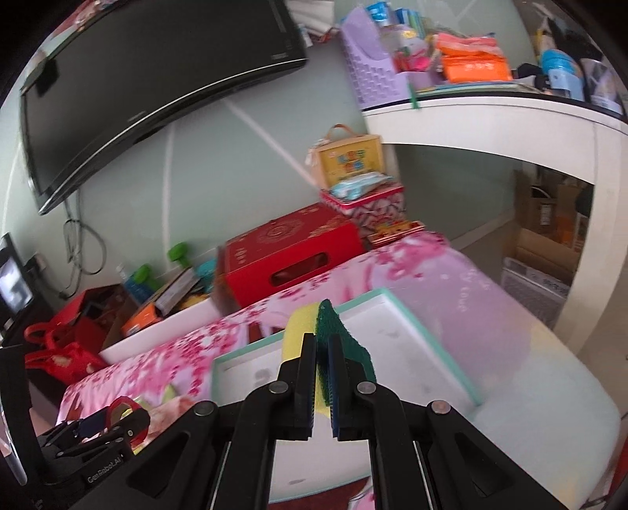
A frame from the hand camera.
Guess how far point (384, 102) is from the lens. I need it in centimetres. A rough figure will do. Reply in plain English. Answer: Estimated at 52 cm.
Guess how far point (507, 222) is from the lens. I need it in centimetres. A rough figure will do. Reply in plain English. Answer: Estimated at 118 cm.
Guess how far point (226, 283) is from the lens. I need it in centimetres. A rough figure will do. Reply in plain English. Answer: Estimated at 64 cm.
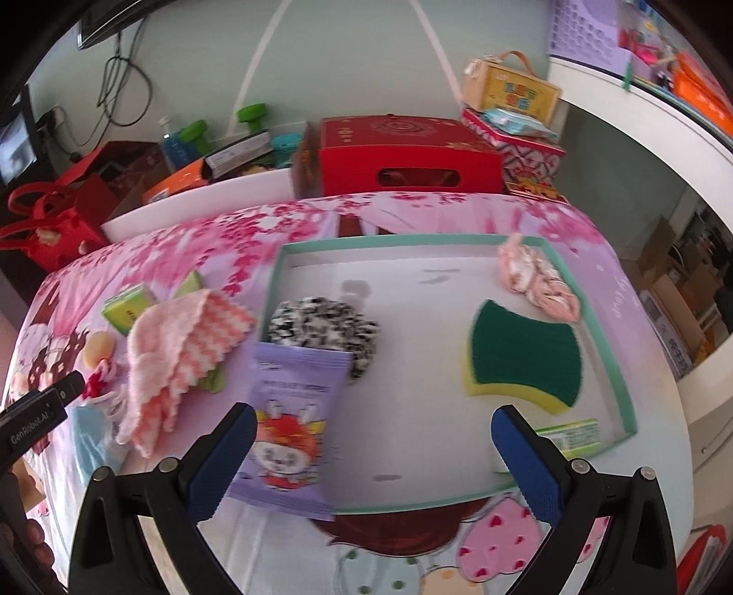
Guess how far point (341, 323) is from the lens. I need it in centimetres. A rough figure will do. Reply in plain English. Answer: Estimated at 19 cm.
Guess how far point (519, 159) is from the lens. I need it in centimetres. A rough figure will do. Reply in plain English. Answer: Estimated at 47 cm.
Guess how far point (186, 306) is from the lens. I need it in centimetres. A rough figure will do. Reply in plain English. Answer: Estimated at 22 cm.
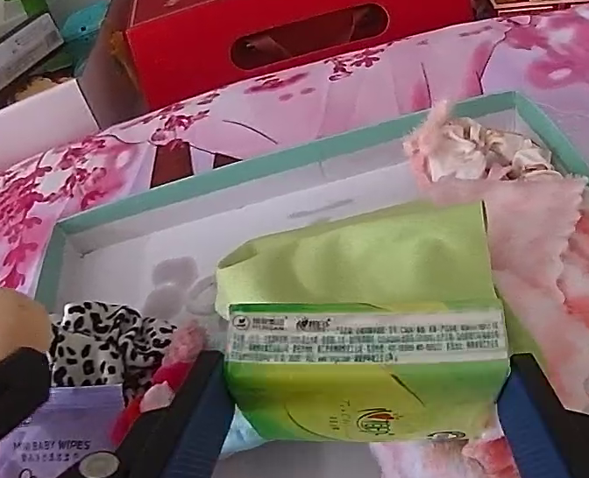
Guess how far point (127, 326) is from the lens. I need it in centimetres. A rough figure will do. Reply in plain English. Answer: Estimated at 23 cm.
Guess how far point (429, 217) is from the lens. I need it in centimetres. A rough figure will do. Reply in plain English. Answer: Estimated at 17 cm.
Guess how far point (161, 82) is from the lens. I need it in centimetres. A rough figure will do. Reply in plain English. Answer: Estimated at 48 cm.
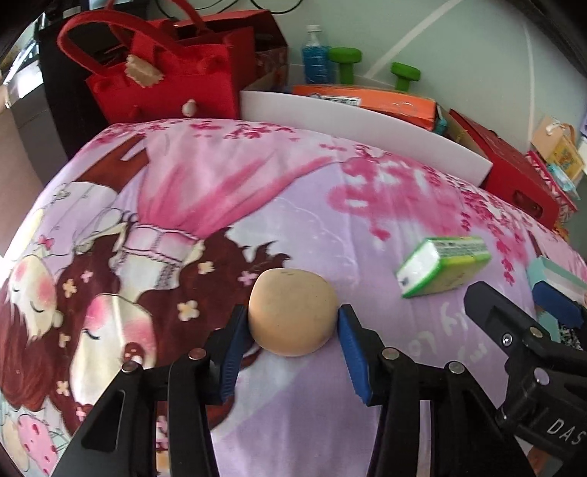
Guess how far point (238, 230) is from the lens. I need it in centimetres. A rough figure will do. Reply in plain English. Answer: Estimated at 17 cm.
Guess how far point (437, 303) is from the lens. I need it in centimetres. A rough figure will do. Reply in plain English. Answer: Estimated at 15 cm.
Guess how far point (312, 129) is from the lens. I need it in centimetres. A rough figure will do. Reply in plain English. Answer: Estimated at 30 cm.
